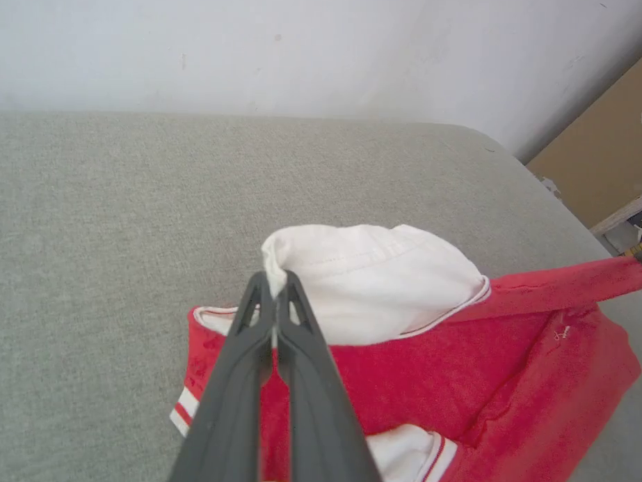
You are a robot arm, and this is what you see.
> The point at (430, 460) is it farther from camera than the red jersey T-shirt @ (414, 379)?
No
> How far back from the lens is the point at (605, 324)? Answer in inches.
About 14.5 in
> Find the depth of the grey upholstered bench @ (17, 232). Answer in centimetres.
About 20.4 cm
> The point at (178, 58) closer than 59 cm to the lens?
Yes
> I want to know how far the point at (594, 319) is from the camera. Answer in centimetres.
About 36.0 cm
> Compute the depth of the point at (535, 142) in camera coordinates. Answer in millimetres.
About 1084 mm
